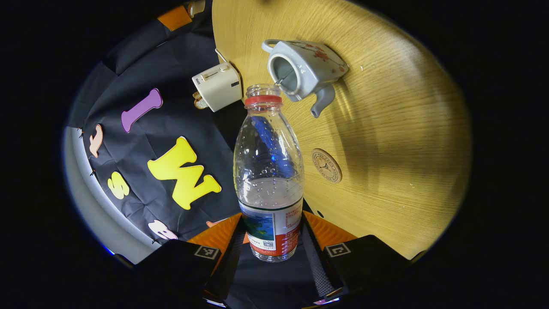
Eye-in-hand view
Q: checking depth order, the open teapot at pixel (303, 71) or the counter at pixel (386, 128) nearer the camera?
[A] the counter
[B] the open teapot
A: B
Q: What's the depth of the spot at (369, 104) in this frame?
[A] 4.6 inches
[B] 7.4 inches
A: A
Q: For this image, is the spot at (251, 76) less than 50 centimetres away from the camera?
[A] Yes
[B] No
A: A
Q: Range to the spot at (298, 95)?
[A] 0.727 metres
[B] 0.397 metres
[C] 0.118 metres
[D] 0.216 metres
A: C
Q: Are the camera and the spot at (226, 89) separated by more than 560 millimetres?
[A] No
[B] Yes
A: A
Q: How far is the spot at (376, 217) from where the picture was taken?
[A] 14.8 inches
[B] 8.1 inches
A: B
